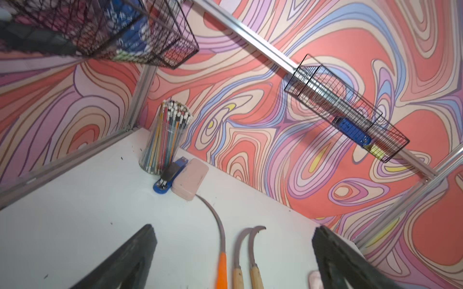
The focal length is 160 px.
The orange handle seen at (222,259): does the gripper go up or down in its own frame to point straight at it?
Down.
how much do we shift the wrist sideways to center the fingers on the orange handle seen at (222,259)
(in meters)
Left by 0.021 m.
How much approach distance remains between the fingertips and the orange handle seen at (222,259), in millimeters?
Around 146 mm.
